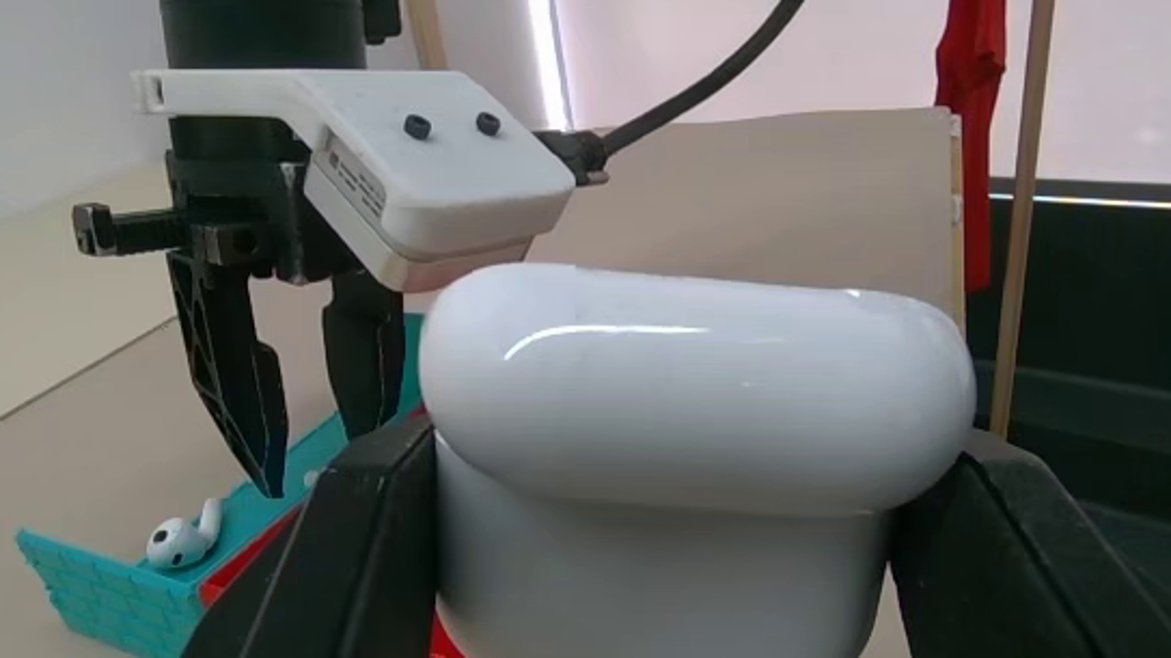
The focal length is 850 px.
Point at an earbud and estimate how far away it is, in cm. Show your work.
Location: (180, 544)
Edges: (147, 558), (220, 522)
Size in the image = √((220 − 147)² + (558 − 522)²) = 81 px
Actual size ≈ 2.3 cm
Depth = focal length × actual size / size in the image = 850 × 2.3 / 81 = 24.1 cm
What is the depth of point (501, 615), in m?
0.088
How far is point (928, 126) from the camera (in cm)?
58.7
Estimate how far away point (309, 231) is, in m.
0.180
